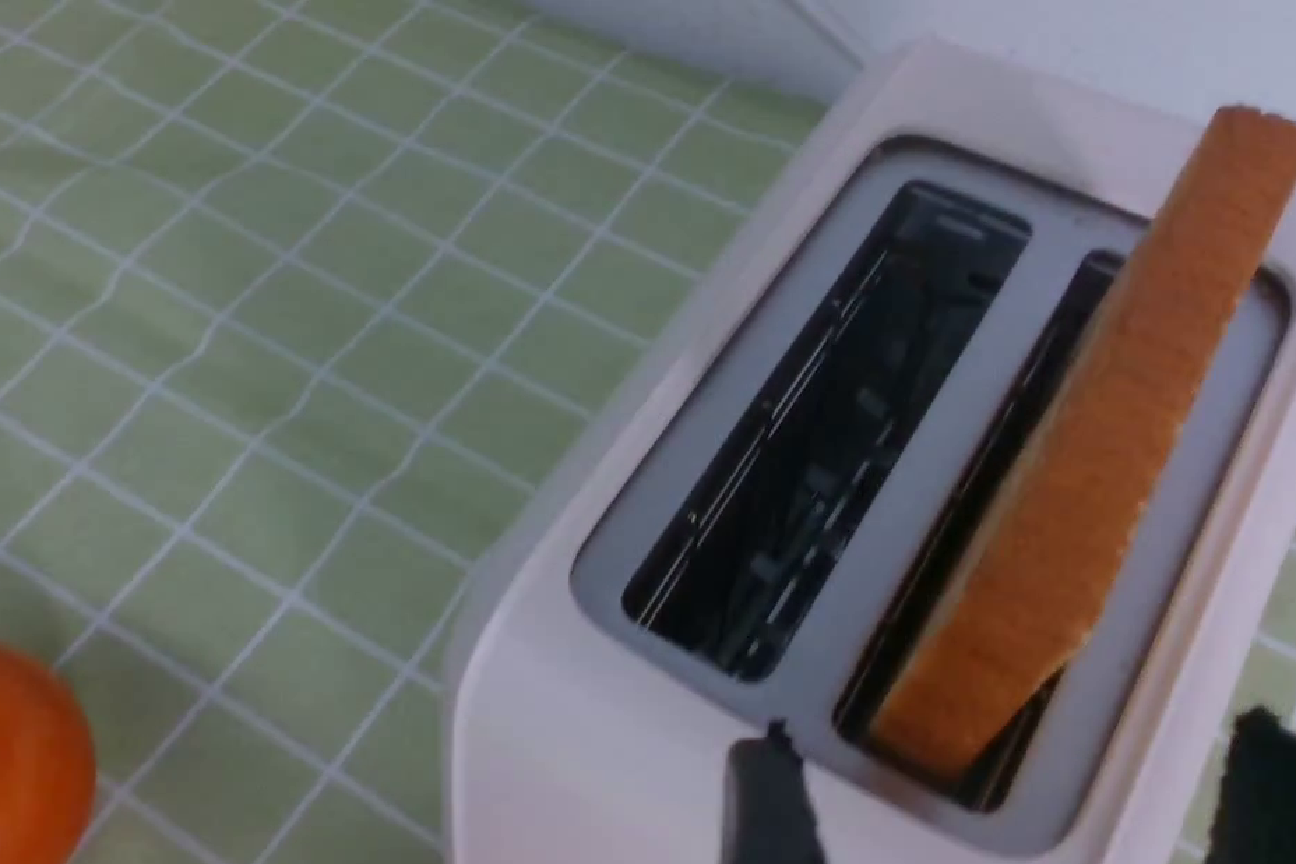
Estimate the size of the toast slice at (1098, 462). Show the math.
True size ≈ 13.7 cm
Opposite edges: (926, 775), (1286, 121)
Size in pixels = √((1286 - 926)² + (775 - 121)²) = 747 px
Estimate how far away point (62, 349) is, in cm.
49.7
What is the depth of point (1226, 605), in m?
0.236
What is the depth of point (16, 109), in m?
0.581
